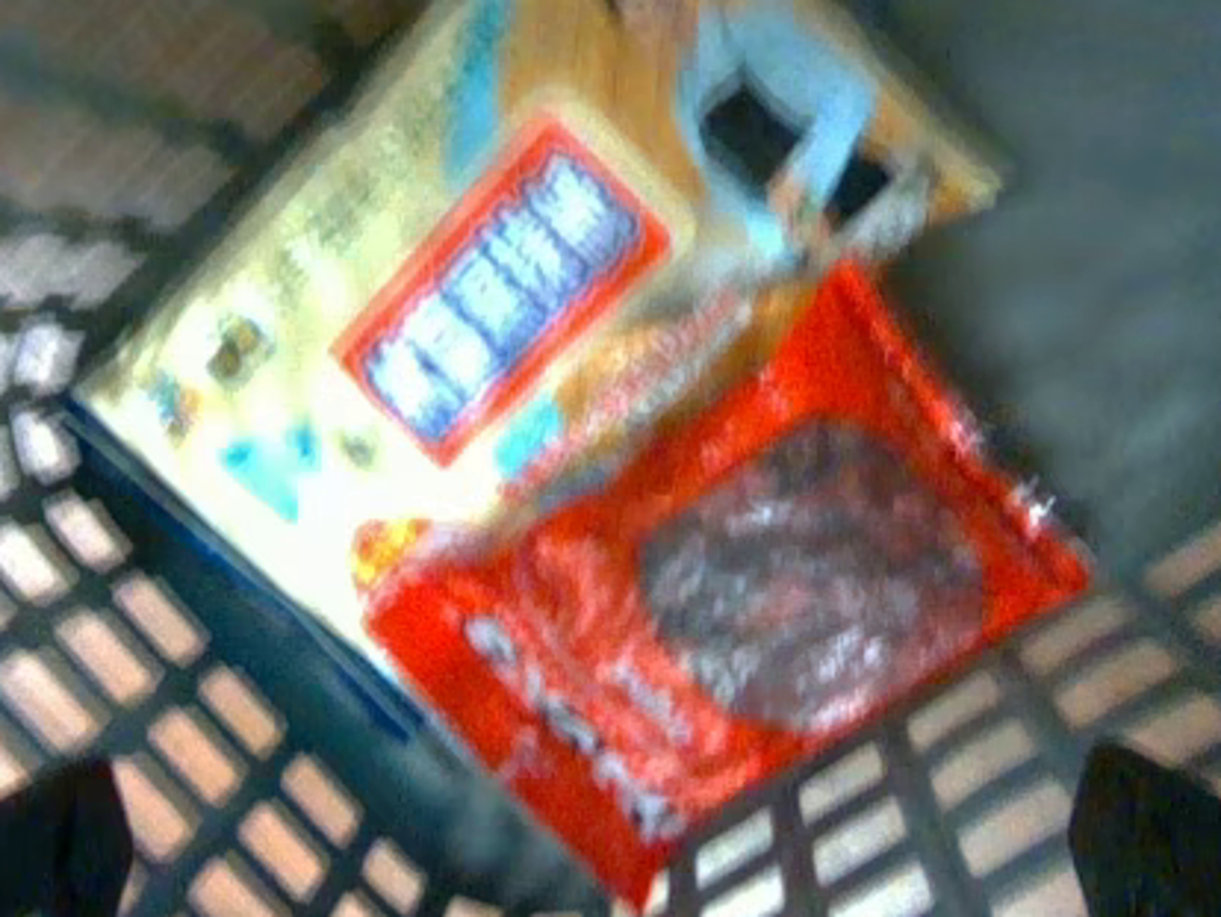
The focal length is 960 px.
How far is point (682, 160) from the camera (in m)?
0.23
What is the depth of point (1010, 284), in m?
0.25
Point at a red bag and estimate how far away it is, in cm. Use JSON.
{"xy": [647, 650], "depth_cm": 27.3}
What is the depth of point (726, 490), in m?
0.26
